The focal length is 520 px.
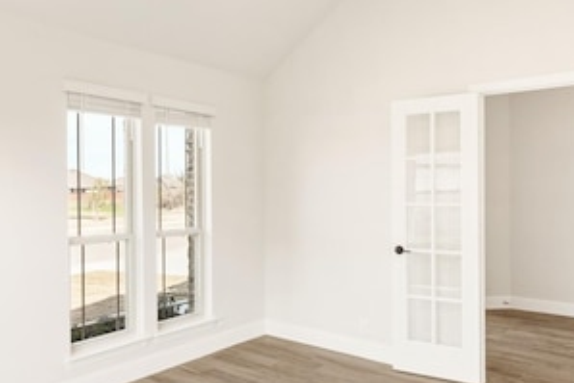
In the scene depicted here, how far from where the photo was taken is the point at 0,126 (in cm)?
321

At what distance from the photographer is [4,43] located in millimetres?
3235

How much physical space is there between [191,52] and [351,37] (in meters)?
1.43

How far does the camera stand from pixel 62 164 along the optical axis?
11.7 feet

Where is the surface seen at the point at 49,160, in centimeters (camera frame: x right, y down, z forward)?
(-165, -21, 348)

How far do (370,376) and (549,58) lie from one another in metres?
2.70

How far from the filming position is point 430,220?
417cm

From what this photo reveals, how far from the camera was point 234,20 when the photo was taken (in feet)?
13.9

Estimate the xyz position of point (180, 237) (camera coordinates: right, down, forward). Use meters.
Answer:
(-0.99, 0.42, 4.68)

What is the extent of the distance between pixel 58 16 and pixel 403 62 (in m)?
2.69

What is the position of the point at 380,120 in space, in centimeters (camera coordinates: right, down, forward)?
(79, -62, 451)

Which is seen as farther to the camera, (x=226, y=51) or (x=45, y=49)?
(x=226, y=51)

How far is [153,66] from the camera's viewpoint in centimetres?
418

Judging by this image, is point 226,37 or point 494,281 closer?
point 226,37

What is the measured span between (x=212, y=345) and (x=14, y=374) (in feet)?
5.91

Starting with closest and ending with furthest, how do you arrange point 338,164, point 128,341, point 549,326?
point 128,341
point 338,164
point 549,326

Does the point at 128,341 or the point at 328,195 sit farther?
the point at 328,195

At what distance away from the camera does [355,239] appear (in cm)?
468

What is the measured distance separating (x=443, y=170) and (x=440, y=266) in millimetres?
761

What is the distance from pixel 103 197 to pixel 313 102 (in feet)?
7.00

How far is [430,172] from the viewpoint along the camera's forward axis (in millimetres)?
4140

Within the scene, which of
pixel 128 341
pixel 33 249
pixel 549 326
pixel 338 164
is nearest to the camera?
pixel 33 249

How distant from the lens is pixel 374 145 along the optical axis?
14.9ft
